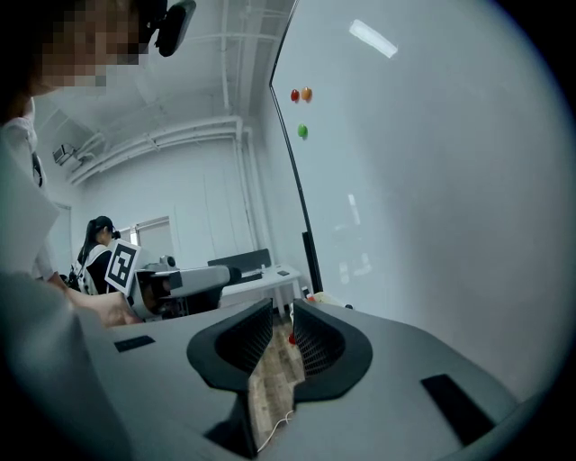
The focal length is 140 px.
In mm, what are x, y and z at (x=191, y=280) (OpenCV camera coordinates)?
(-106, 57, 129)

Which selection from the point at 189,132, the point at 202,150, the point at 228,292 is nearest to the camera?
the point at 228,292

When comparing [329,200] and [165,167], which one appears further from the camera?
[165,167]

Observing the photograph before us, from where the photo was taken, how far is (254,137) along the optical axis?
6.645 feet

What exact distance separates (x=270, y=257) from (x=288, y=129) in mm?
1675

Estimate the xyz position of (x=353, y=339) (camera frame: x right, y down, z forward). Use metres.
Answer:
(0.031, 0.051, 0.048)

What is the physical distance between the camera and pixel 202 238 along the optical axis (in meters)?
1.710

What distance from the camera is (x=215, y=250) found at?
1.745 meters

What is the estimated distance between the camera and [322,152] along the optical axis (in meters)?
0.227

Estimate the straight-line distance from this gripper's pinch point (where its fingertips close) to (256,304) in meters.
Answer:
0.021

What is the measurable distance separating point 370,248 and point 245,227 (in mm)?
1856

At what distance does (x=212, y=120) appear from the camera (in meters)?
1.479

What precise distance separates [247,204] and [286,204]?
65.8cm

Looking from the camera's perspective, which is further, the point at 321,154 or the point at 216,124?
the point at 216,124

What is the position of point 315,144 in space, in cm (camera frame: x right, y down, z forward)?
(5.8, -16.9, 24.0)

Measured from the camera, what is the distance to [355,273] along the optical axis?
0.687 ft

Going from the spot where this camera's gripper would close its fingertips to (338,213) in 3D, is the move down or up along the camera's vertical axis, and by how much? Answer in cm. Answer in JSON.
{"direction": "up", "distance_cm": 8.0}

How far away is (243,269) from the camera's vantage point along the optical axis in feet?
5.602

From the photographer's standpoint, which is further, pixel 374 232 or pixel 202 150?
pixel 202 150

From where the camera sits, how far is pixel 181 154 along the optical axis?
5.521ft

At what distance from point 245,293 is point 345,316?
4.348ft

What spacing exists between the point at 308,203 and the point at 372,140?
0.209 meters

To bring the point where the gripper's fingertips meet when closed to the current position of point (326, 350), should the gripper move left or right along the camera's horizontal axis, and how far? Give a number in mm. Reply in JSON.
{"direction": "right", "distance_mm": 30}

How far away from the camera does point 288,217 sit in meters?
1.622

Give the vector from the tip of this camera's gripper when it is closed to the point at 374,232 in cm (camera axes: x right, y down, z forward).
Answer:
(12.5, -4.9, 5.5)

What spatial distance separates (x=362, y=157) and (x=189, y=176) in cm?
230.9

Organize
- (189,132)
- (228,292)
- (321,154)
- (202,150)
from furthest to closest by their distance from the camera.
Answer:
(202,150) > (189,132) > (228,292) > (321,154)
